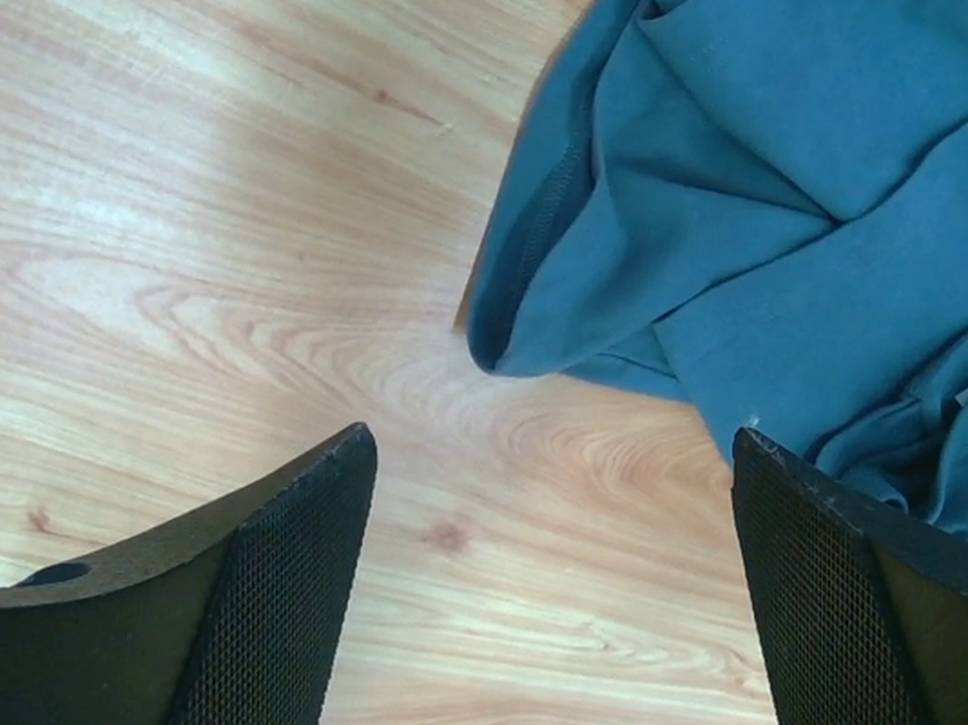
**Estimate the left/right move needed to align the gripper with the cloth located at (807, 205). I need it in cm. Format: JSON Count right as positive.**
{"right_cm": 9.2}

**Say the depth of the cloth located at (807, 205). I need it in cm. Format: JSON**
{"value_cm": 25.6}

